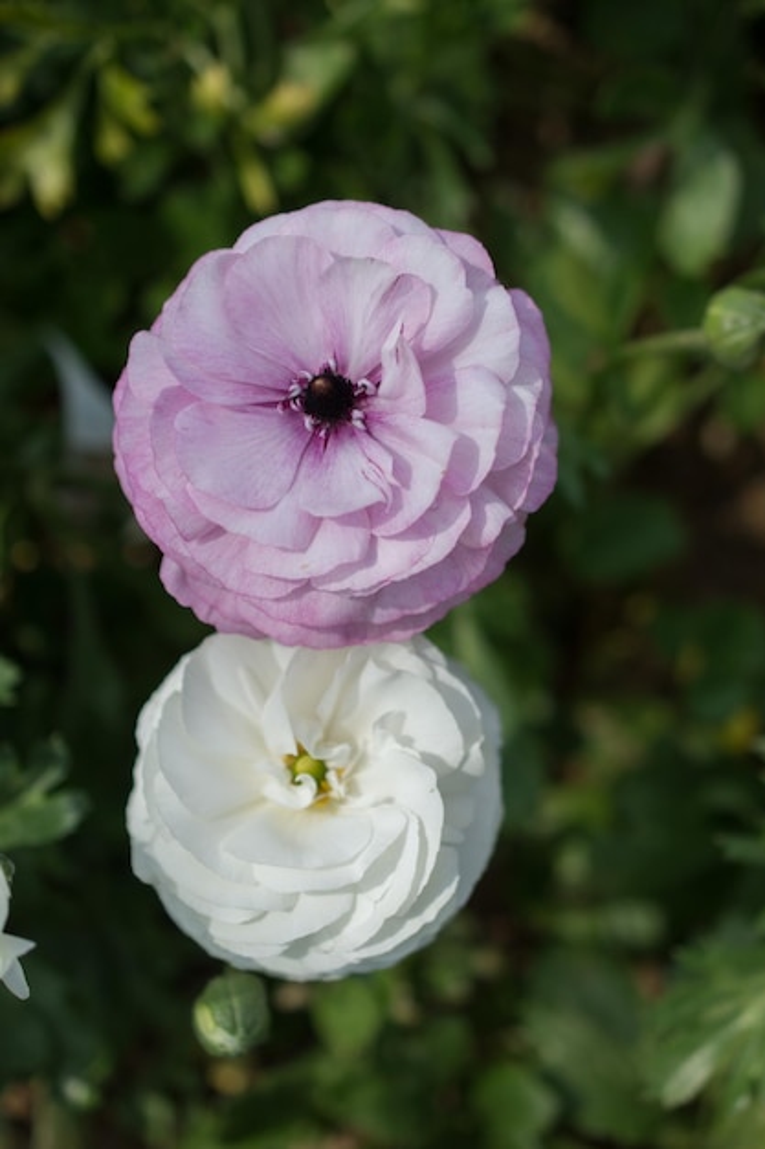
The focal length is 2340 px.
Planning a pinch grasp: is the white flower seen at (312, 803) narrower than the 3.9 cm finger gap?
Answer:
no
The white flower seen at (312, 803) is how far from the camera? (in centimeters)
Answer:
43.6 cm from the camera.
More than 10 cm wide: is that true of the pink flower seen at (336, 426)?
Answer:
no
